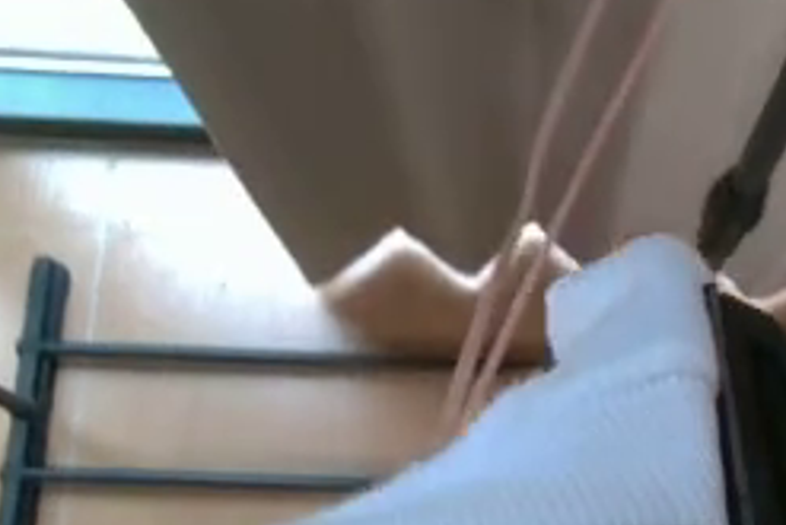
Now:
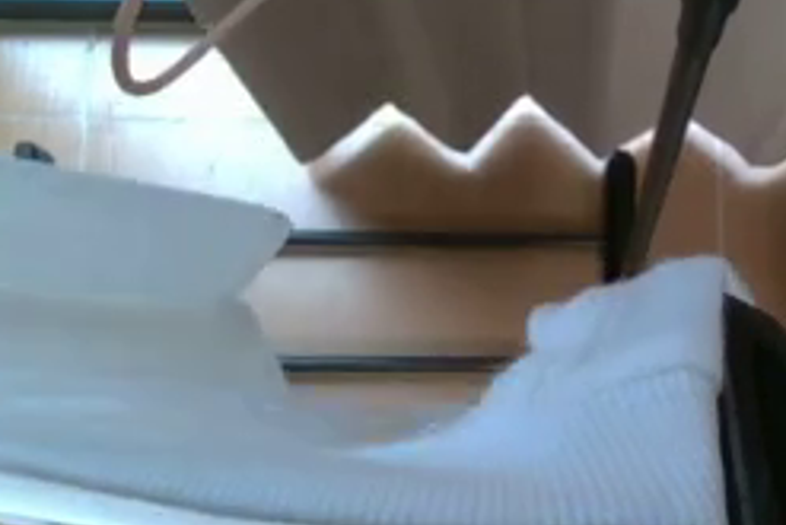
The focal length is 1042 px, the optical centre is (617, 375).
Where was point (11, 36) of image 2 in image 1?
[37, 153]
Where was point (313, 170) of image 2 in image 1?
[323, 292]
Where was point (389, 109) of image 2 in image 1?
[399, 234]
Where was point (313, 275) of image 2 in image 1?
[321, 394]
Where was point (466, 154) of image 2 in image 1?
[473, 279]
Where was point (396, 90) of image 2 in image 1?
[407, 214]
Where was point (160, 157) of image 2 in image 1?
[175, 274]
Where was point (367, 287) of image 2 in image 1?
[373, 408]
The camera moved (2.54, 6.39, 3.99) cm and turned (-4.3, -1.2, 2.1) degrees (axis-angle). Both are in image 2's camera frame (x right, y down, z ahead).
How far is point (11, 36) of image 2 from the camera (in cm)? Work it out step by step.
Match in image 1: (37, 153)
Lens distortion: too large to triangulate
Depth: about 134.9 cm
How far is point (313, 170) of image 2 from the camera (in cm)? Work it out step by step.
Match in image 1: (323, 292)
Lens distortion: small
Corrected for the turn = (323, 292) rotated by (4.3, 1.2, -2.1) degrees = (340, 224)
Disparity in y = 224 - 170 = 54 px
Pixels from centre = 224 - 375 = -151 px
Depth = (focal length * move down - pixels from centre * move ahead) / disparity = (1042 * 6.39 - (-151) * 3.99) / 54 = (6658.38 - (-602.49)) / 54 = 7260.87 / 54 = 134.5 cm
